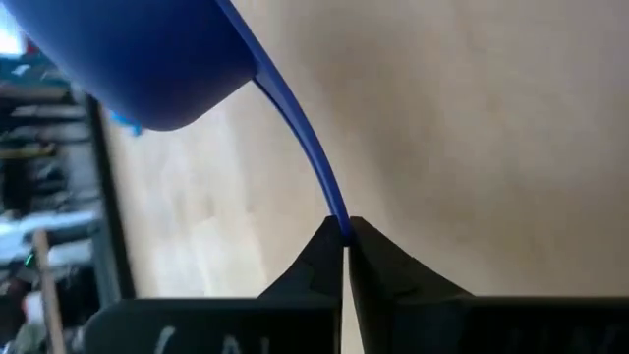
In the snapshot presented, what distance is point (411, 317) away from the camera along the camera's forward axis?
0.168ft

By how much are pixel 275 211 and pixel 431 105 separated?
9.9 cm

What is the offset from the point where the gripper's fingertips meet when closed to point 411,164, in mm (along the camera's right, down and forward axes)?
(23, -25, 3)

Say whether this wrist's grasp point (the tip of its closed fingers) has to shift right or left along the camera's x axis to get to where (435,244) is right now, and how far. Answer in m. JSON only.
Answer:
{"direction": "right", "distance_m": 0.030}

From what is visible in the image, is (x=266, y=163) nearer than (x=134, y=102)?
No

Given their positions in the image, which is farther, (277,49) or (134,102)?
(277,49)

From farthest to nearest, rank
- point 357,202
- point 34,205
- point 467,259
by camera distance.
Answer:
point 34,205 → point 357,202 → point 467,259

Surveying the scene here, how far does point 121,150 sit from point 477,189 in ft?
1.341

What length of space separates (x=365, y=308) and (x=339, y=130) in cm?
7.7

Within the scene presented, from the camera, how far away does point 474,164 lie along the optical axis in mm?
97

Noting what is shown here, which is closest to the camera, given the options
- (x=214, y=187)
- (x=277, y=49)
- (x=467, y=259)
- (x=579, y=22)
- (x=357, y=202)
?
(x=579, y=22)

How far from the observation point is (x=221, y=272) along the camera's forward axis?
22.2cm

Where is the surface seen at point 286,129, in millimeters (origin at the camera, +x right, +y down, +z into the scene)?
(-15, -25, 159)

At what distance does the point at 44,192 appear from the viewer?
7.495 feet

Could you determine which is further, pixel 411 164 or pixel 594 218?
pixel 411 164

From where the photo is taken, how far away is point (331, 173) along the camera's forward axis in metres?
0.095

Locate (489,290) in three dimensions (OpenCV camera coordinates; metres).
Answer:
(0.053, 0.034, 0.097)

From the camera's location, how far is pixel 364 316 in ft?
0.266

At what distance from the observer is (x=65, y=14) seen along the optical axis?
77 mm

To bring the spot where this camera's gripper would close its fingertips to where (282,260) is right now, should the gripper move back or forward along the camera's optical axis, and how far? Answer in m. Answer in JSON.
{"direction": "forward", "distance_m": 0.061}

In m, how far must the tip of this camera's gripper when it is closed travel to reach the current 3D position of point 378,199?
0.023

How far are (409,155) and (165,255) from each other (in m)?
0.271

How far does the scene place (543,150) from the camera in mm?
85

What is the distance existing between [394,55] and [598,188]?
0.072m

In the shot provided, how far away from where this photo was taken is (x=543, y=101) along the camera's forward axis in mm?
83

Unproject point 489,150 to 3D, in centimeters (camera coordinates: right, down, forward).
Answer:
(5.1, -0.9, 9.4)
